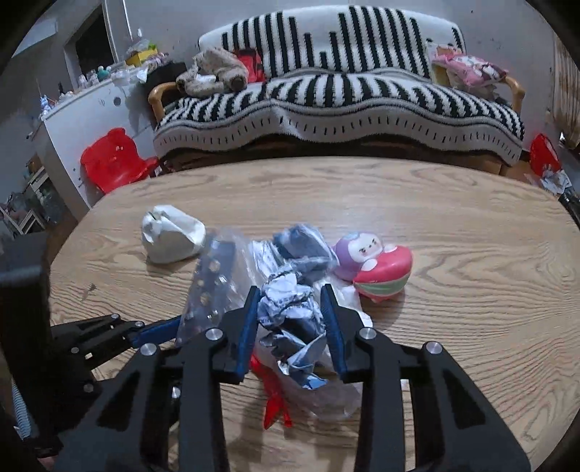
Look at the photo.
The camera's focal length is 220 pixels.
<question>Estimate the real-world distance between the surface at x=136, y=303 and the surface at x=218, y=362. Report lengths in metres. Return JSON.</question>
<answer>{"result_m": 0.208}</answer>
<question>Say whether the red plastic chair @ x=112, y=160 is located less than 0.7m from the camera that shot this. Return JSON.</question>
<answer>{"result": false}</answer>
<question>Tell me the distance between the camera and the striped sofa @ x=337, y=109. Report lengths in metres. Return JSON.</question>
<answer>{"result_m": 0.624}</answer>
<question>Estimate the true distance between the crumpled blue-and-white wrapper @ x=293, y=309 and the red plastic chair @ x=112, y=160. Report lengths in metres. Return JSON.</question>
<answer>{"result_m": 1.319}</answer>
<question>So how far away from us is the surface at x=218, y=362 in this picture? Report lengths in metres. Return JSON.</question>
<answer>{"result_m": 0.066}</answer>
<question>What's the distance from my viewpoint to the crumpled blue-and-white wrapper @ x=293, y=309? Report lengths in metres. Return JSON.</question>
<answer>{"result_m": 0.109}</answer>
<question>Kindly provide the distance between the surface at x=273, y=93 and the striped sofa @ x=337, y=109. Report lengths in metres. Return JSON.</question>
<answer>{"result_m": 0.240}</answer>
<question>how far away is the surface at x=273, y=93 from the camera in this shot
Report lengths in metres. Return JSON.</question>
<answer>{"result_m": 0.670}</answer>
